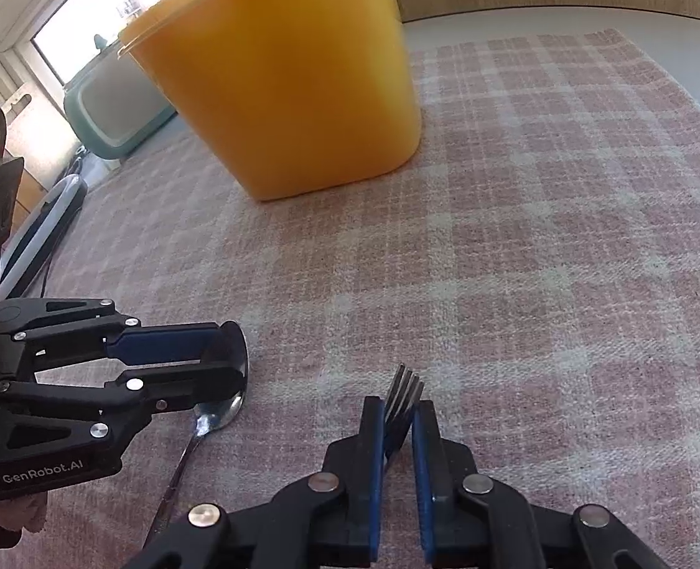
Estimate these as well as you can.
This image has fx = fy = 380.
depth of the spot at pixel x=368, y=192
Report lengths in inches. Round it. Return JSON.
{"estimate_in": 8}
depth of the spot at pixel x=245, y=399
Report lengths in inches. Round it. Return JSON.
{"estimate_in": 6}
depth of the spot at pixel x=404, y=554
Report lengths in inches. Round it. Return JSON.
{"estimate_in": 4}
depth of the spot at pixel x=178, y=441
Report lengths in inches. Round it. Return JSON.
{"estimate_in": 6}
depth of the spot at pixel x=320, y=29
Report lengths in inches. Round it. Return JSON.
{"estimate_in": 5}
depth of the spot at pixel x=472, y=308
Report lengths in inches. Round it. Return JSON.
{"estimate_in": 6}
Along the viewing direction, how far away is the spot at pixel x=165, y=346 (inches)? Round it. Return JSON.
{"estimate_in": 7}
